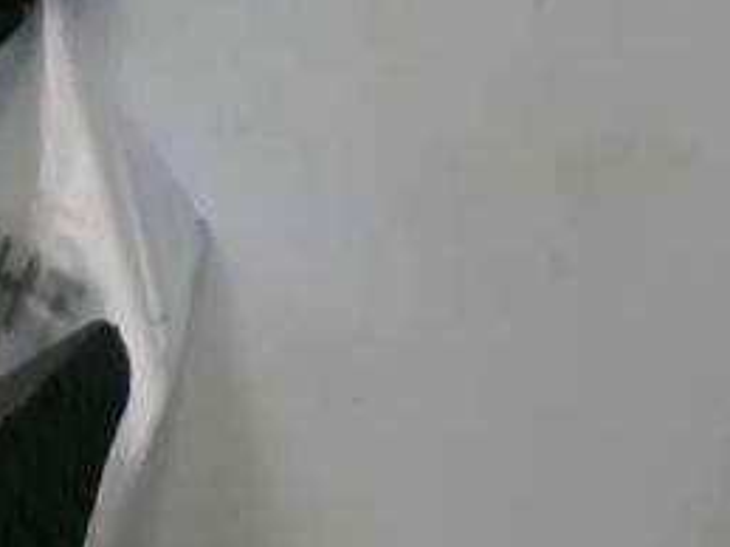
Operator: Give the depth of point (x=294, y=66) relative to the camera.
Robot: 50.9 centimeters
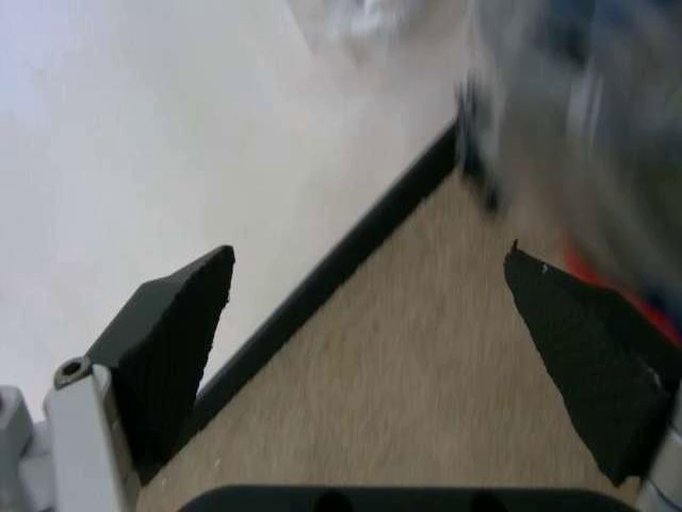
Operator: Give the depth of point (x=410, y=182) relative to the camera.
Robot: 48.2 centimeters
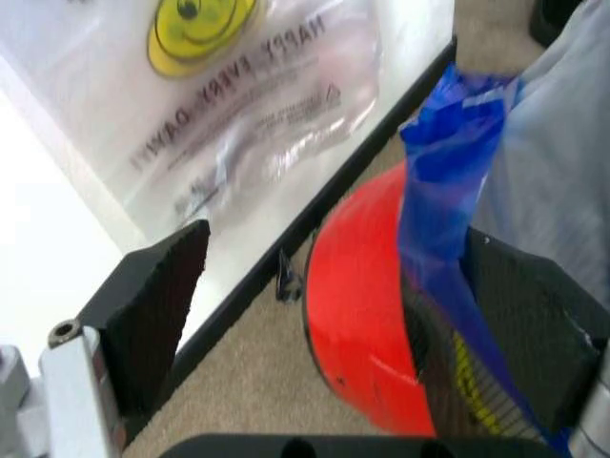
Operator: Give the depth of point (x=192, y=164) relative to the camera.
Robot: 35.4 centimeters
